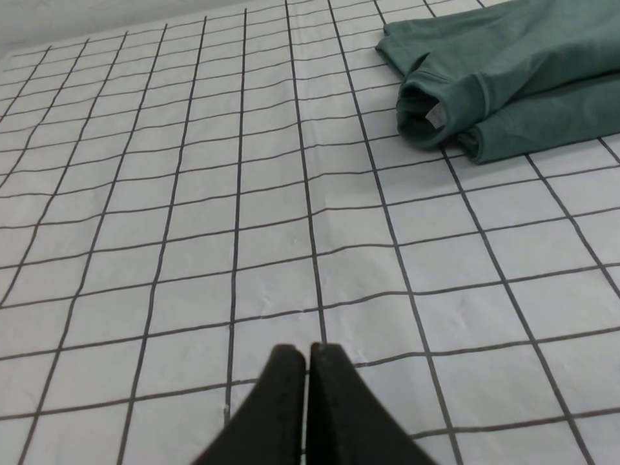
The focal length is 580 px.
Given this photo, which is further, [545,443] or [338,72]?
[338,72]

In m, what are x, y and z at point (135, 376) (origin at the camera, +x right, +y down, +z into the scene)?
(-0.087, 0.072, 0.289)

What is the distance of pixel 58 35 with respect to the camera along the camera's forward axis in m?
0.708

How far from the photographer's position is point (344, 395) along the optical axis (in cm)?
9.2

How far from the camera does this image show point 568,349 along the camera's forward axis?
0.264 metres

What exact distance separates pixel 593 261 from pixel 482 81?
0.407ft

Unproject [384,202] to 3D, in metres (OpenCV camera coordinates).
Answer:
(0.047, -0.019, 0.367)

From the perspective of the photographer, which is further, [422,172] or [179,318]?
[422,172]

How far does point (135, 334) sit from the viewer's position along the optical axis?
1.017ft

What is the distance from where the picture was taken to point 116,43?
2.169 ft

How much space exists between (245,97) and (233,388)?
1.010ft

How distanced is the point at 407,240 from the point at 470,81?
0.352ft

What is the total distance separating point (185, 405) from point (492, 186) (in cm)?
22.3

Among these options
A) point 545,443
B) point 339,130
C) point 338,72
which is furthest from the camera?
point 338,72

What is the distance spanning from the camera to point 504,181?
1.197 ft

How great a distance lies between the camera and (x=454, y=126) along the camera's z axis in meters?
0.368

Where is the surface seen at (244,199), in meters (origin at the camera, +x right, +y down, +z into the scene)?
(-0.044, -0.022, 0.393)

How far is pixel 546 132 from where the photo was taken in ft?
1.217

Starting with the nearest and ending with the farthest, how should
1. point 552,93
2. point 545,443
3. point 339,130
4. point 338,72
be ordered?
point 545,443 < point 552,93 < point 339,130 < point 338,72

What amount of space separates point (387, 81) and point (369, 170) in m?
0.130

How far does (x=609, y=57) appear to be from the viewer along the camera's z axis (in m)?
0.363

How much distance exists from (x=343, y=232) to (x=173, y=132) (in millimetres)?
206

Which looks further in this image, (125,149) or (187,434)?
(125,149)
